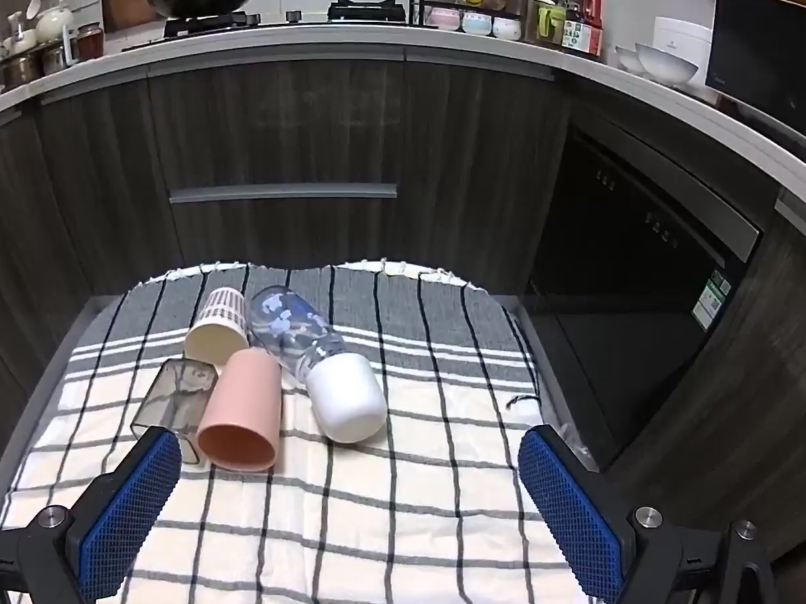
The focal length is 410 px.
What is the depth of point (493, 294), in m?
1.176
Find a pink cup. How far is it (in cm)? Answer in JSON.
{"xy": [230, 441], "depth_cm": 36.9}
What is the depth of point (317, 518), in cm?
32.7
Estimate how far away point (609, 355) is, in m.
0.717
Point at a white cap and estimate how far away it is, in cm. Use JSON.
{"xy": [344, 390], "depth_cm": 36.3}
